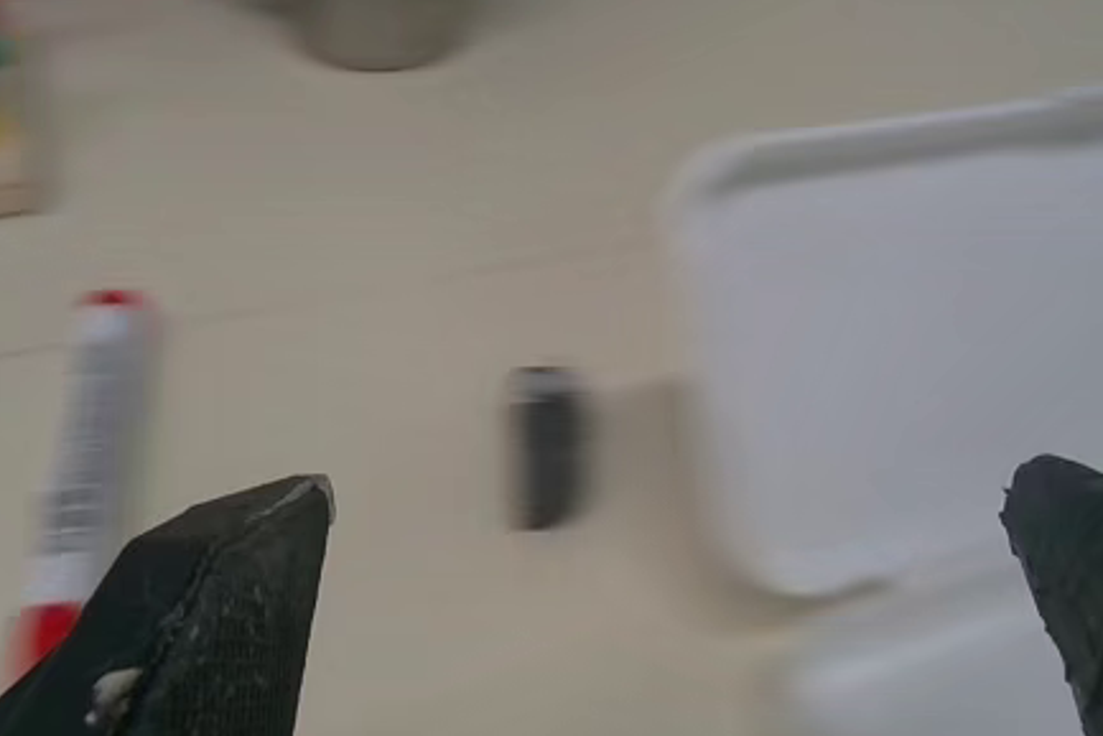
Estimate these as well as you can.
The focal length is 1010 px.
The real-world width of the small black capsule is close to 1.6 cm.
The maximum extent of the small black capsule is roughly 3.7 cm.
